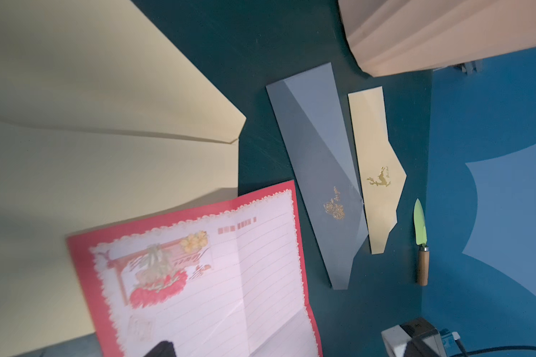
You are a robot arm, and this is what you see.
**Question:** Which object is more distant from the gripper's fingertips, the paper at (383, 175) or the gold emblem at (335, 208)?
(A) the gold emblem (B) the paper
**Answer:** B

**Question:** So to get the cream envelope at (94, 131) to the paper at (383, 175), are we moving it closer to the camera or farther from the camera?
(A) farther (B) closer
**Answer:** A

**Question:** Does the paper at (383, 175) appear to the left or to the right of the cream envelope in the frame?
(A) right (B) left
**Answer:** A

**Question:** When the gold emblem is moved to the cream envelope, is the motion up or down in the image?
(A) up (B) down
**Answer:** A

